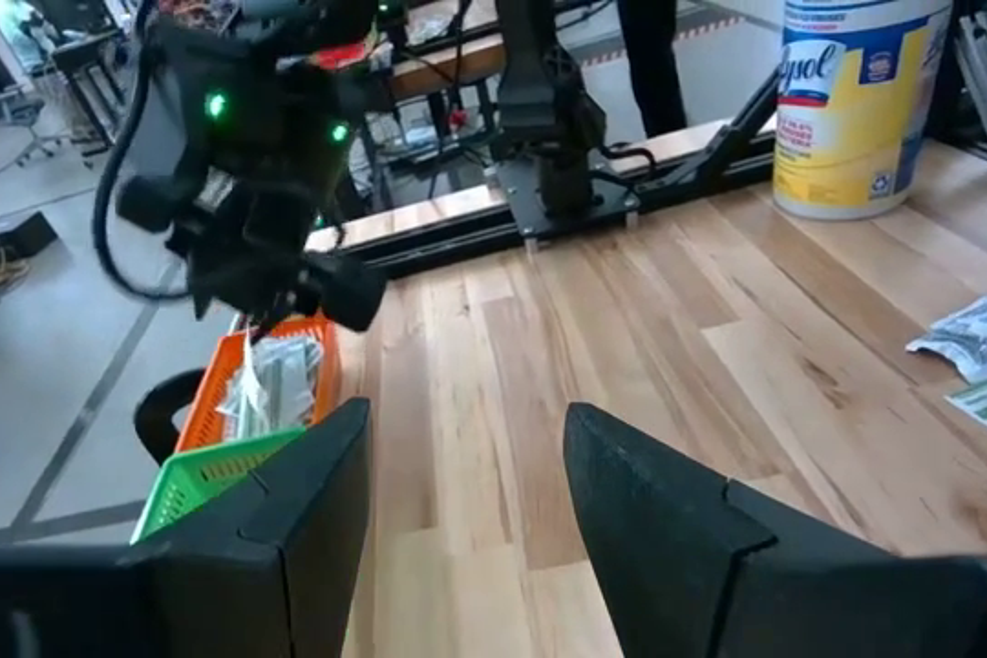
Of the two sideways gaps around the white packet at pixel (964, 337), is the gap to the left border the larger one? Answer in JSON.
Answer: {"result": "yes"}
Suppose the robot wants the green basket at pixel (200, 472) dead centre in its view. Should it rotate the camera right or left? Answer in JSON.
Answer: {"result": "left"}
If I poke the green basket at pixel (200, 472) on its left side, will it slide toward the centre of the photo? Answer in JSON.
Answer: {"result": "yes"}
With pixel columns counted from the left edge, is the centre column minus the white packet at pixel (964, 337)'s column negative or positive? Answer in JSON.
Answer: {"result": "negative"}
